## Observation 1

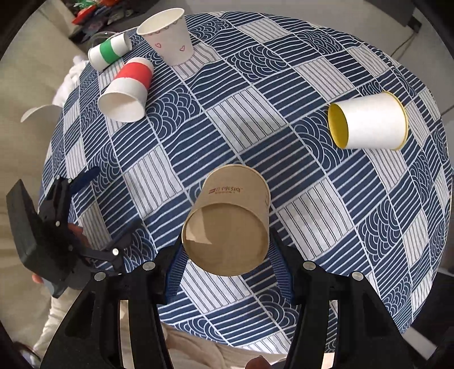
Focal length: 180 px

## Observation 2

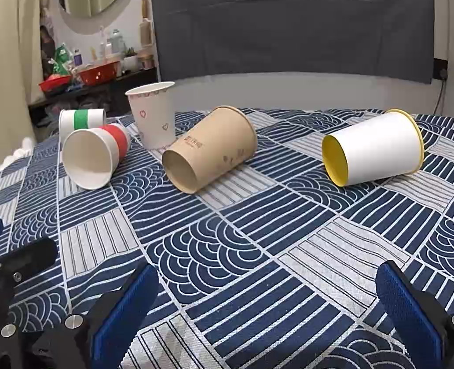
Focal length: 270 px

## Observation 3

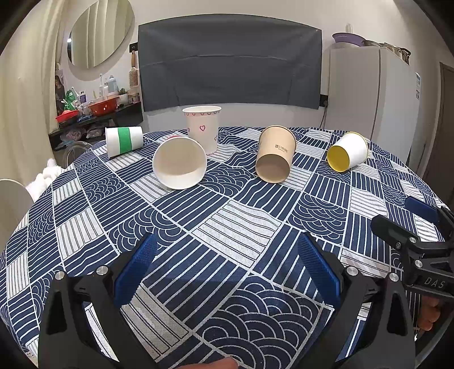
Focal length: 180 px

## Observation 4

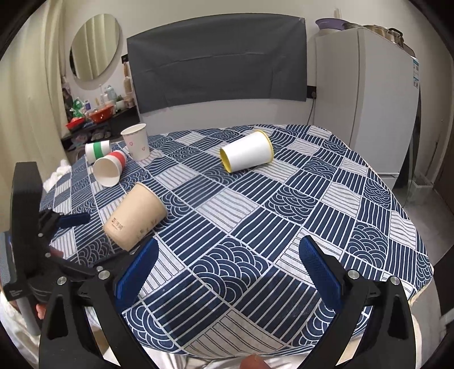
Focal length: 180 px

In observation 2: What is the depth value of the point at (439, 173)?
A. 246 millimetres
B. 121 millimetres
A
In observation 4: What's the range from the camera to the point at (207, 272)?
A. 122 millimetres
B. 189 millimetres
B
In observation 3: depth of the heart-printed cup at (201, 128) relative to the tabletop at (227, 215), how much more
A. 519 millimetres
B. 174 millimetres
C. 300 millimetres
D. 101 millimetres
D
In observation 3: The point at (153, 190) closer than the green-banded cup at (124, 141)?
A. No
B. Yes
B
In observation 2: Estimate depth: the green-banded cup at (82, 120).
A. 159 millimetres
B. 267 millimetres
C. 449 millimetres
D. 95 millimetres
C
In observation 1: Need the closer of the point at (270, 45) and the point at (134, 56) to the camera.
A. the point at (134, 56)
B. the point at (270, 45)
B
